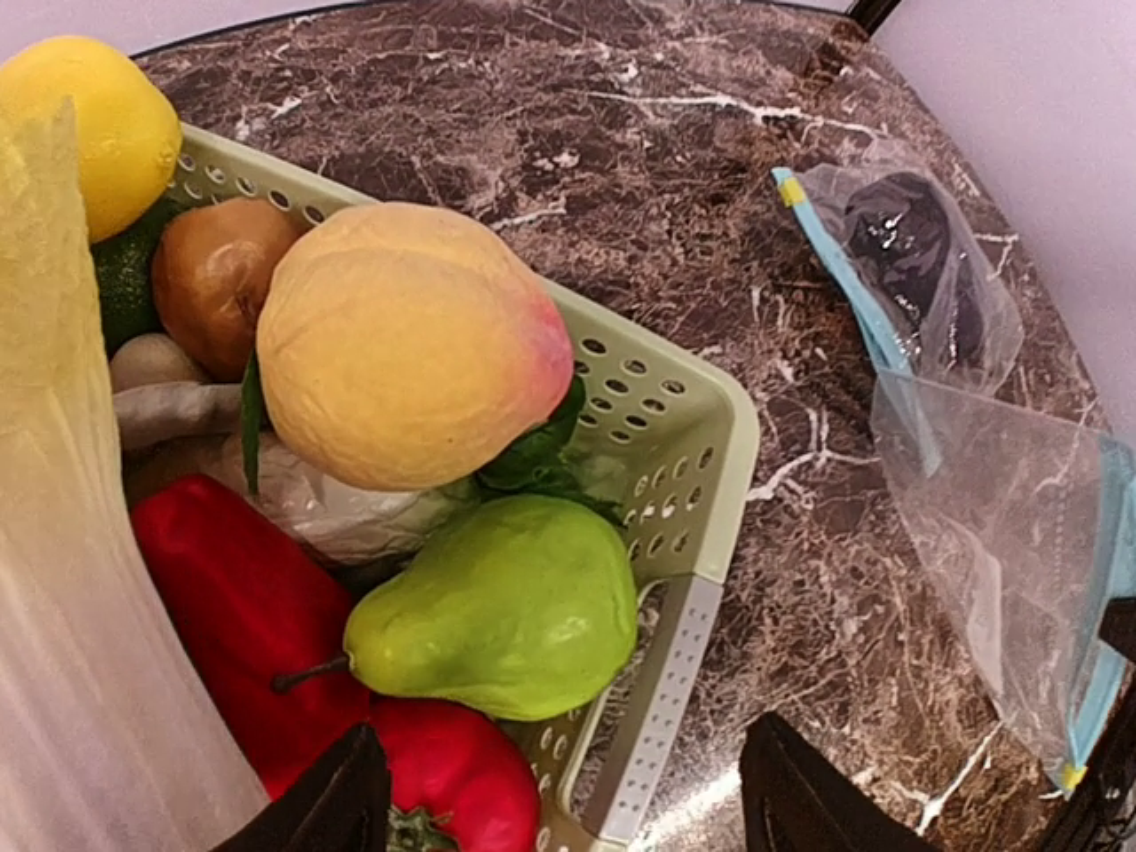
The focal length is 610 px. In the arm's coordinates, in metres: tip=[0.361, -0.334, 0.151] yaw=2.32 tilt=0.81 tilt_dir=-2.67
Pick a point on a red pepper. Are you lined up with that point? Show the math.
Red pepper: at (258, 613)
Spot straight below the gripper: (500, 712)
Gap right in the picture ≈ -0.062 m
Gap up in the picture ≈ 0.023 m
Picture right, in the arm's axes = (cos(yaw), sin(yaw)) = (cos(2.32), sin(2.32)) = (-0.681, 0.732)
Picture up, in the arm's axes = (-sin(yaw), cos(yaw)) = (-0.732, -0.681)
Move = gap right × picture right + gap up × picture up = -0.062 × (-0.681, 0.732) + 0.023 × (-0.732, -0.681) = (0.025, -0.061) m
Target = tip + move = (0.361, -0.334) + (0.025, -0.061) = (0.386, -0.395) m
Distance to move = √(0.025² + (-0.061)²) = 0.066 m
Lined up (within 0.02 m)? 0.066 ≥ 0.02, so no
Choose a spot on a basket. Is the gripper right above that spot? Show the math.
Basket: at (664, 416)
Spot straight below the gripper: (500, 712)
Gap right in the picture ≈ 0.062 m
Gap up in the picture ≈ 0.096 m
Picture right, in the arm's axes = (cos(yaw), sin(yaw)) = (cos(2.32), sin(2.32)) = (-0.681, 0.732)
Picture up, in the arm's axes = (-sin(yaw), cos(yaw)) = (-0.732, -0.681)
Move = gap right × picture right + gap up × picture up = 0.062 × (-0.681, 0.732) + 0.096 × (-0.732, -0.681) = (-0.112, -0.020) m
Target = tip + move = (0.361, -0.334) + (-0.112, -0.020) = (0.249, -0.354) m
Distance to move = √((-0.112)² + (-0.020)²) = 0.114 m
Lined up (within 0.02 m)? 0.114 ≥ 0.02, so no
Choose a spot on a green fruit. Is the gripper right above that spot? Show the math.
Green fruit: at (506, 620)
Spot straight below the gripper: (500, 712)
Gap right in the picture ≈ -0.001 m
Gap up in the picture ≈ 0.024 m
Picture right, in the arm's axes = (cos(yaw), sin(yaw)) = (cos(2.32), sin(2.32)) = (-0.681, 0.732)
Picture up, in the arm's axes = (-sin(yaw), cos(yaw)) = (-0.732, -0.681)
Move = gap right × picture right + gap up × picture up = -0.001 × (-0.681, 0.732) + 0.024 × (-0.732, -0.681) = (-0.017, -0.017) m
Target = tip + move = (0.361, -0.334) + (-0.017, -0.017) = (0.344, -0.351) m
Distance to move = √((-0.017)² + (-0.017)²) = 0.024 m
Lined up (within 0.02 m)? 0.024 ≥ 0.02, so no
